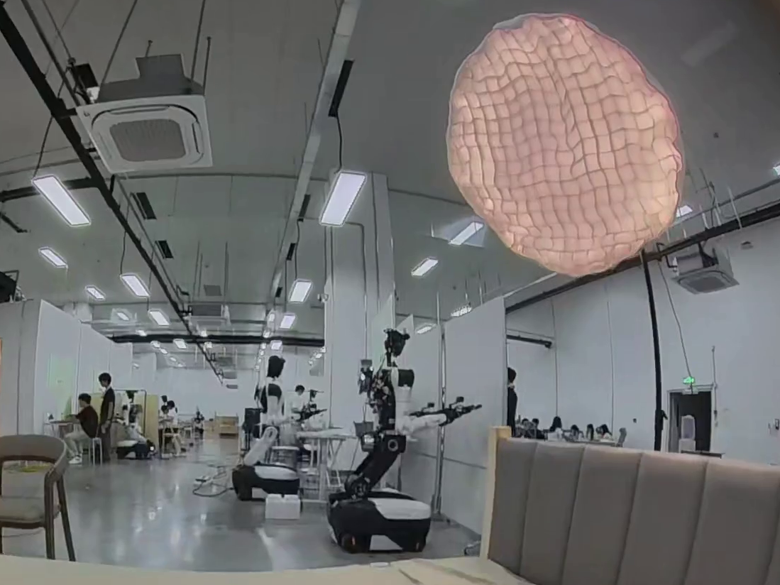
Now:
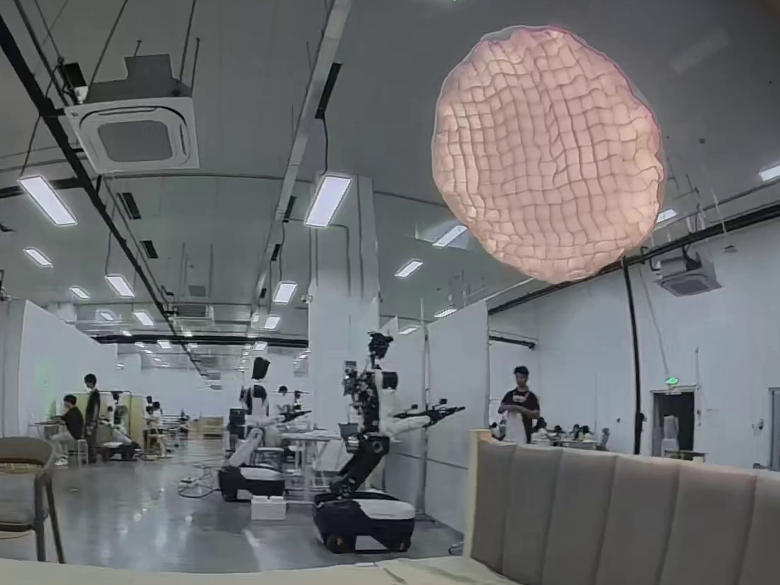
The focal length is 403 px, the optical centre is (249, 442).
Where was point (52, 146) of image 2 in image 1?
[65, 146]
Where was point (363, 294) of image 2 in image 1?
[379, 292]
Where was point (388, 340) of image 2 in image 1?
[404, 337]
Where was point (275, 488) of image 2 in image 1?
[290, 487]
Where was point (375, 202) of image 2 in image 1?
[390, 200]
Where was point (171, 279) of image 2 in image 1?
[186, 278]
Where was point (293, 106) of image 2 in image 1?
[306, 104]
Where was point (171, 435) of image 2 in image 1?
[186, 434]
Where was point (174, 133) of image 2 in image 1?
[186, 132]
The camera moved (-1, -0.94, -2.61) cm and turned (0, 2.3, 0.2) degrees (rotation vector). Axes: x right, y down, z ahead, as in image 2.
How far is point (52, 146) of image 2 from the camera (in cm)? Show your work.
Same point in image 1: (65, 146)
Lens distortion: too large to triangulate
Depth by eye ≈ 419.7 cm
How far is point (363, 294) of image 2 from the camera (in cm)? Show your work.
Same point in image 1: (379, 292)
Lens distortion: too large to triangulate
Depth by eye ≈ 600.6 cm
